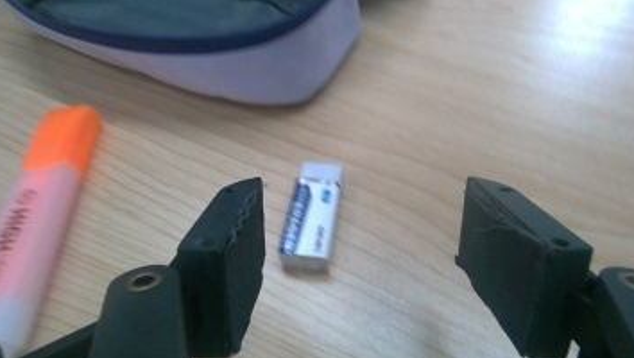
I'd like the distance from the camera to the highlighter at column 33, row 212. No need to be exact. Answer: 154 mm
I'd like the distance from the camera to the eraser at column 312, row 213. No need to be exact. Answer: 145 mm
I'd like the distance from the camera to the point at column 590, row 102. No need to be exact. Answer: 186 mm
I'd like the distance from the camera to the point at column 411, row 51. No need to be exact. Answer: 224 mm
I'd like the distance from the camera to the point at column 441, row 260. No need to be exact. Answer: 142 mm
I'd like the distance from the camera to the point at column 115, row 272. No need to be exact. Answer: 150 mm
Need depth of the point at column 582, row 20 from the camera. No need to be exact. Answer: 230 mm
